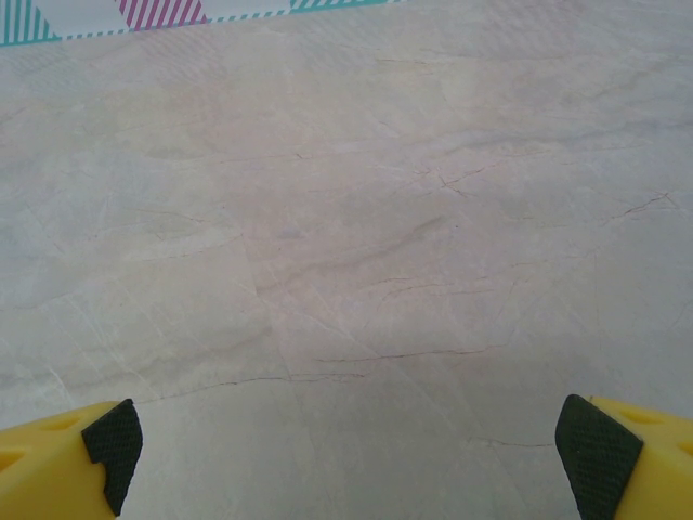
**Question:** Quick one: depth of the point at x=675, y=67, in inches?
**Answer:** Roughly 9.8 inches.

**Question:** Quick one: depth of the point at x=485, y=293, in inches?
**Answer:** Roughly 7.0 inches.

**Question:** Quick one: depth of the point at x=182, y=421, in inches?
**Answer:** Roughly 6.5 inches.

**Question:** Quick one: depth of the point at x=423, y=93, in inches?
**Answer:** Roughly 10.7 inches.

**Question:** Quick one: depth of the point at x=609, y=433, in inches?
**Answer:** Roughly 3.0 inches.

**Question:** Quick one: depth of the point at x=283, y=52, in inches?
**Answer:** Roughly 13.1 inches.

